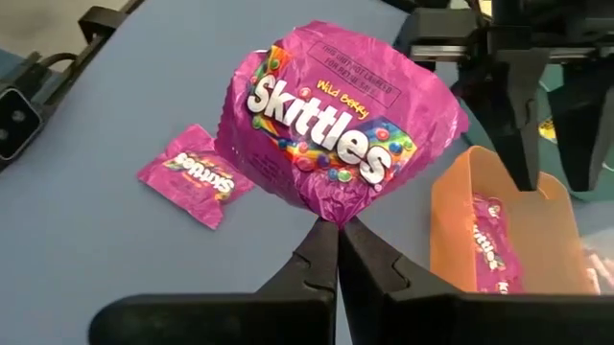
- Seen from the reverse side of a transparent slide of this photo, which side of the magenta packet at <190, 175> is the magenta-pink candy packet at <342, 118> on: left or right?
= left
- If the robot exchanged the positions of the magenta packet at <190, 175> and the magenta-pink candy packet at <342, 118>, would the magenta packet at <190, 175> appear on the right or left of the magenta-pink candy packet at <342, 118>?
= right
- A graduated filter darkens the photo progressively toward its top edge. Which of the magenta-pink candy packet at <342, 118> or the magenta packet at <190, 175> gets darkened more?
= the magenta-pink candy packet
